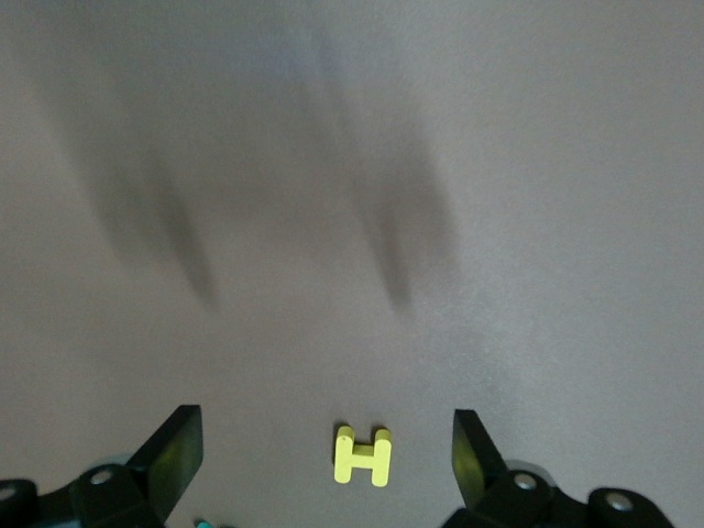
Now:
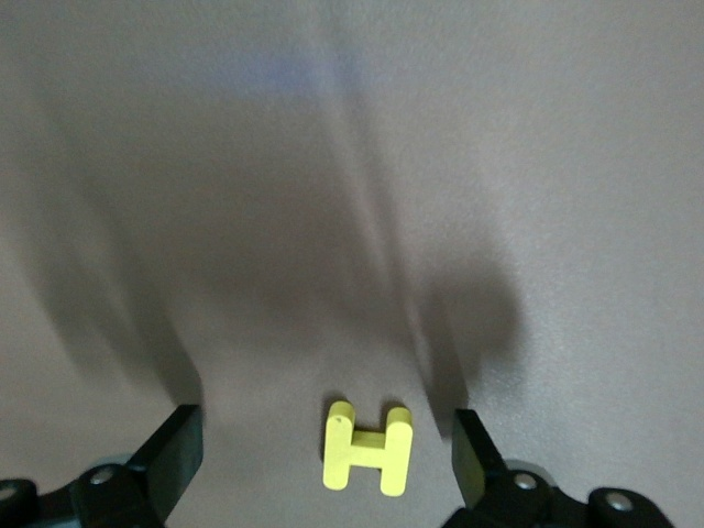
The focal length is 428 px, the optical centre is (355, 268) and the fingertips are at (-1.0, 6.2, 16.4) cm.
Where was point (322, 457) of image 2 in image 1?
[334, 462]
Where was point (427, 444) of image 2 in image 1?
[401, 450]
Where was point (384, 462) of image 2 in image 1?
[373, 465]
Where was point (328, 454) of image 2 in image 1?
[337, 460]
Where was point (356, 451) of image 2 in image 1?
[355, 458]
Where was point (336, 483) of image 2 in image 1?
[343, 479]
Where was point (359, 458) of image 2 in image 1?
[357, 462]
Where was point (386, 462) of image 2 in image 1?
[375, 465]
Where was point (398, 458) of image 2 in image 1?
[383, 462]
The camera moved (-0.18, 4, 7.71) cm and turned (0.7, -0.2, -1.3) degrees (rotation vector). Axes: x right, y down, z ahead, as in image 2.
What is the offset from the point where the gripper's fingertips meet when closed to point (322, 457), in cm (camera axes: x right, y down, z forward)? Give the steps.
Match in image 1: (334, 462)
Lens distortion: small, but the parallax is too slight for a reliable depth
Estimated depth ≈ 15.6 cm
Right of the camera = (x - centre x) × depth / focal length = (322 - 355) × 15.6 / 428 = -1.2 cm
Down from the camera = (y - centre y) × depth / focal length = (457 - 268) × 15.6 / 428 = 6.9 cm
Offset = (right, down, depth) - fingertips = (-1.2, 6.9, 15.6) - (-1.0, 6.2, 16.4) = (-0.2, 0.7, -0.8) cm
Between the fingers? yes
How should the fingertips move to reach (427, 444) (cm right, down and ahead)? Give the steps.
Match in image 1: (401, 450)
Lens distortion: small
With the camera's turn undone = (401, 450) rotated by (-0.7, 0.2, 1.3) degrees = (399, 457)
Disparity in x = 399 - 427 = -28 px
Pixels from centre = 399 - 355 = 44 px
Depth = (focal length × move right - pixels from centre × move ahead) / disparity = (428 × (-0.18) - 44 × 7.71) / (-28) = (-77.04 - 339.24) / (-28) = -416.28 / (-28) = 14.9 cm
Right of the camera = (x - centre x) × depth / focal length = (427 - 355) × 14.9 / 428 = 2.5 cm
Down from the camera = (y - centre y) × depth / focal length = (444 - 268) × 14.9 / 428 = 6.1 cm
Offset = (right, down, depth) - fingertips = (2.5, 6.1, 14.9) - (-1.0, 6.2, 16.4) = (3.5, -0.1, -1.5) cm
Between the fingers? maybe
